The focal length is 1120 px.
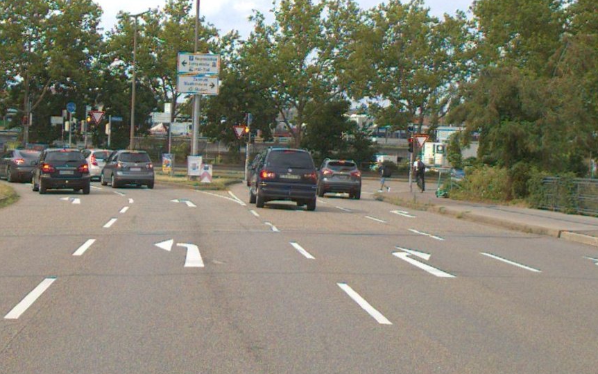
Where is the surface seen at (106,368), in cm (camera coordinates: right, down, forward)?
(-131, 118, 761)

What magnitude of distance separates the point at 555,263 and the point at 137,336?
1002cm

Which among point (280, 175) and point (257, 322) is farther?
point (280, 175)

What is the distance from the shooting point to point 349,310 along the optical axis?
417 inches

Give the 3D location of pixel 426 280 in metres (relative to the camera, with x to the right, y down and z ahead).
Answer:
(1.55, 1.08, 13.87)

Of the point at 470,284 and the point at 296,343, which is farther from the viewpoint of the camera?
the point at 470,284

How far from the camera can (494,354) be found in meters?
8.73

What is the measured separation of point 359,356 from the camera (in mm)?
8369

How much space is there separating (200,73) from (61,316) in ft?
138

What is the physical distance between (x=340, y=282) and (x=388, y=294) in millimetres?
990

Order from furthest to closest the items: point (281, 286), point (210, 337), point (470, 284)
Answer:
point (470, 284) → point (281, 286) → point (210, 337)

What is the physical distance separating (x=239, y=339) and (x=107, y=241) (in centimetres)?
953

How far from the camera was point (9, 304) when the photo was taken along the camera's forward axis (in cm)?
1029

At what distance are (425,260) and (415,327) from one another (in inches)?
263

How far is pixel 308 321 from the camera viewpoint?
9.98 meters

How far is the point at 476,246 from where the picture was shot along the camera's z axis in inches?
790

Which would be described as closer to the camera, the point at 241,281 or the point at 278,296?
the point at 278,296

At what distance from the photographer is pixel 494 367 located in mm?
8172

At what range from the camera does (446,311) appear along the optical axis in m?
11.0

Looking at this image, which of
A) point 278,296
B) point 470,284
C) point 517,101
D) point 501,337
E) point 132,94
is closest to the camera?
point 501,337

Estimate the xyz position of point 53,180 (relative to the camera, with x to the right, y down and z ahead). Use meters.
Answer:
(-8.55, -0.23, 38.47)

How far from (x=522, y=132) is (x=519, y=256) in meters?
24.3

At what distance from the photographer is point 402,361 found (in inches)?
322
